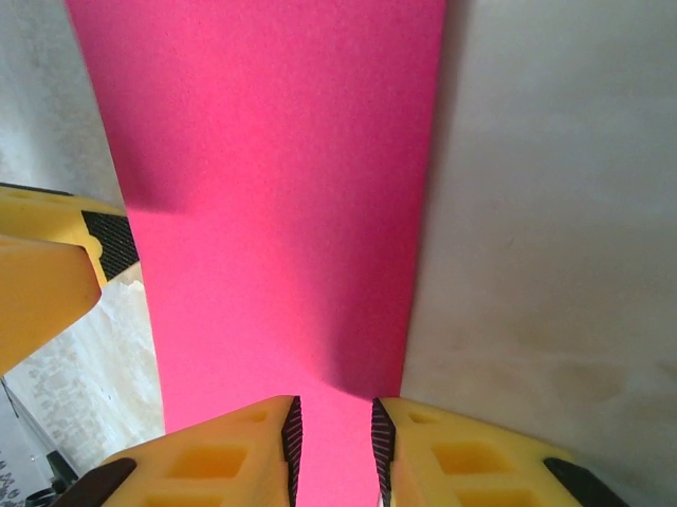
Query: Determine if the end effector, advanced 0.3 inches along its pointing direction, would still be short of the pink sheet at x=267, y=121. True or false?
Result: true
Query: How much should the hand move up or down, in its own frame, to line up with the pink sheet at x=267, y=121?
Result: The up/down move of the end effector in its own frame that lines it up with the pink sheet at x=267, y=121 is 61 millimetres up.
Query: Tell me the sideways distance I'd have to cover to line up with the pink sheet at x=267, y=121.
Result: Roughly 15 millimetres left for the pink sheet at x=267, y=121.
